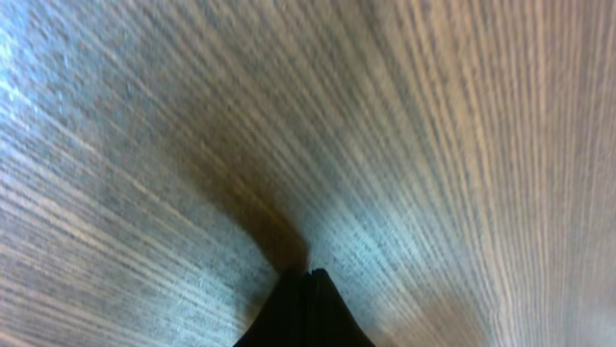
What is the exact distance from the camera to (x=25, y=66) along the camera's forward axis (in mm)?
53

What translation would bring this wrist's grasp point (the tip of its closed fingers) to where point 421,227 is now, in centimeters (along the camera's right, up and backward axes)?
(3.9, 1.5, -1.1)

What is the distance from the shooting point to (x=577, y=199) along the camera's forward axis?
5.12 inches

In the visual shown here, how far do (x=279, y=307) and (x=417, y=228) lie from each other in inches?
2.29

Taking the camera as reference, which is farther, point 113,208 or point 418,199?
point 418,199

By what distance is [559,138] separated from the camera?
0.350 feet

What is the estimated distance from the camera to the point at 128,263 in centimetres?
7.8

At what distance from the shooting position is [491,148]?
0.098 m

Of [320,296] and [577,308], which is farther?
[577,308]

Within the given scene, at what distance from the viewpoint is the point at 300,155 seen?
7.8 centimetres

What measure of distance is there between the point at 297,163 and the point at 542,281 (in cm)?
15.8

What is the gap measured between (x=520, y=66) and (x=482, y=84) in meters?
0.013

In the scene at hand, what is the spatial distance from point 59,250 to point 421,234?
103mm

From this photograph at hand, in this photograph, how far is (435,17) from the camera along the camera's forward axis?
7.1cm

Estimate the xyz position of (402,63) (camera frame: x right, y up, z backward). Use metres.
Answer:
(0.022, 0.026, -0.074)

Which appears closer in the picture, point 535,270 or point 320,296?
point 320,296

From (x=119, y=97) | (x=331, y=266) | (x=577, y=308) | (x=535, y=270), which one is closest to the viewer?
(x=119, y=97)

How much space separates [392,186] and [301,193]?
0.092 feet

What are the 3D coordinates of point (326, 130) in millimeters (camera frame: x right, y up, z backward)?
(4, 11, -77)

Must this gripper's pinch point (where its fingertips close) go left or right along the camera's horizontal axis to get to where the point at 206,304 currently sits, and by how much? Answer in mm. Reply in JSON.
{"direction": "left", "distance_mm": 30}

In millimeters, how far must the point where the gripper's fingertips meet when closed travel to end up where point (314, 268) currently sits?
6

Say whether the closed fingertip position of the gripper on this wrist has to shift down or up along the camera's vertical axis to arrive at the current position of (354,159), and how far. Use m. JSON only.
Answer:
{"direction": "up", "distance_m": 0.038}

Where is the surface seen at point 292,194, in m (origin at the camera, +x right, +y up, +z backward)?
(-0.004, -0.005, -0.083)

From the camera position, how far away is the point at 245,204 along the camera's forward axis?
8.0cm

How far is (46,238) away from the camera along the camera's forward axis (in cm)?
6.8

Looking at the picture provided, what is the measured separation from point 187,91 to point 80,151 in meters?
0.024

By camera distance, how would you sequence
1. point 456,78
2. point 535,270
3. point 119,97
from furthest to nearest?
point 535,270, point 456,78, point 119,97
